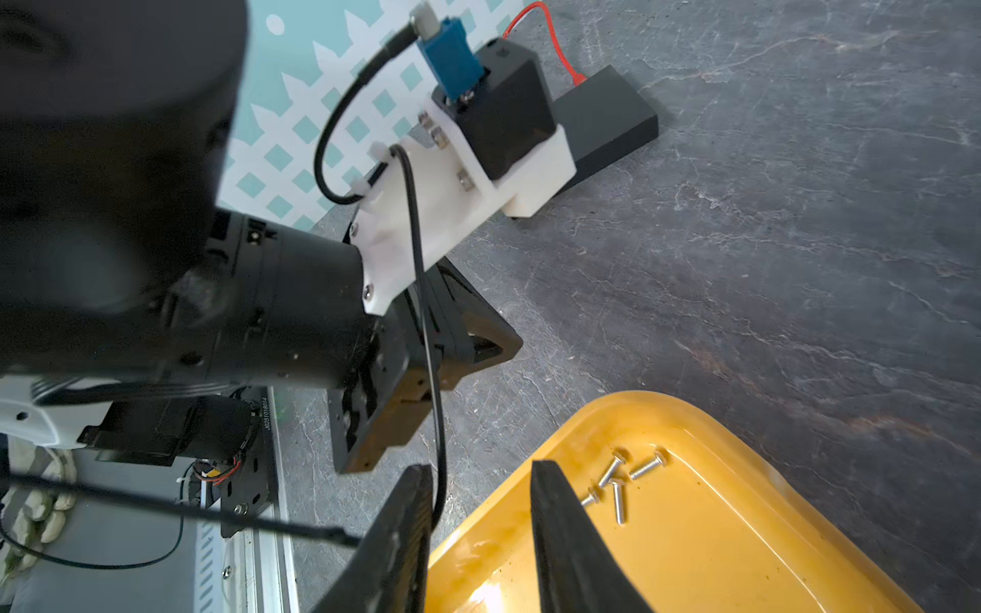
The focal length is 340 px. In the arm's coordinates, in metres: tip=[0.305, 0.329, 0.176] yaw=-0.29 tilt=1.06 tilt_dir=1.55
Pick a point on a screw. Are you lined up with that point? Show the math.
Screw: pixel (618, 463)
Spot straight below the gripper: (592, 507)
Offset right in the image ≈ 0.021 m
Offset up in the image ≈ 0.023 m
Image right, in the arm's axes = (cos(yaw), sin(yaw)) = (cos(-0.29), sin(-0.29)) = (0.958, -0.286)
Image up, in the arm's axes = (-sin(yaw), cos(yaw)) = (0.286, 0.958)
Move = offset right × image right + offset up × image up = 0.021 × (0.958, -0.286) + 0.023 × (0.286, 0.958) = (0.027, 0.016) m
Target = tip + move = (0.305, 0.329) + (0.027, 0.016) = (0.332, 0.345) m
Distance to move = √(0.027² + 0.016²) = 0.031 m
Lined up (within 0.02 m)? 0.031 ≥ 0.02, so no
